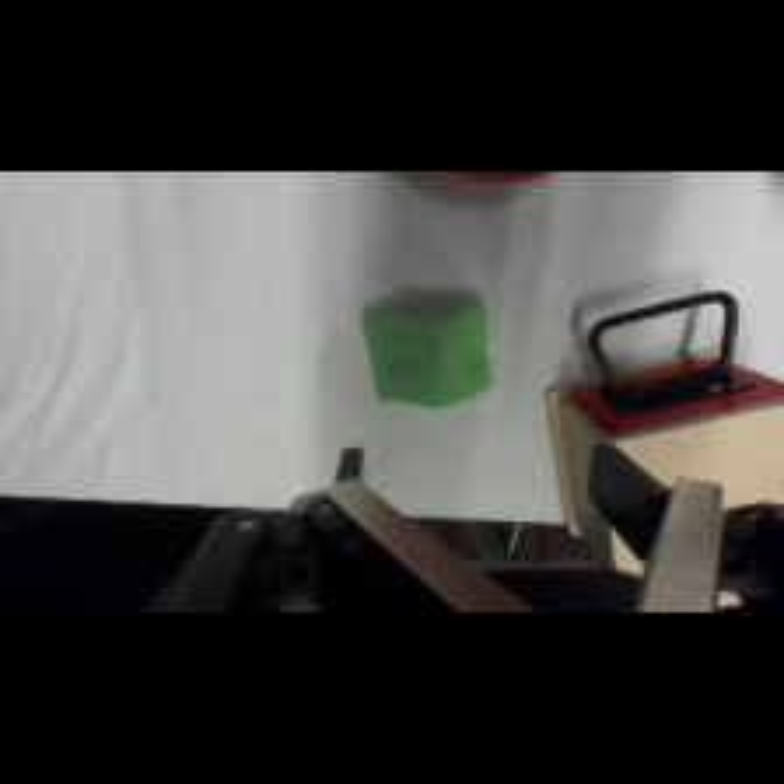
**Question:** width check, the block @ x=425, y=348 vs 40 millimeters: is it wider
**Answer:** yes

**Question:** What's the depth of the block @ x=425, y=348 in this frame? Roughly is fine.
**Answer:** ~32 centimeters

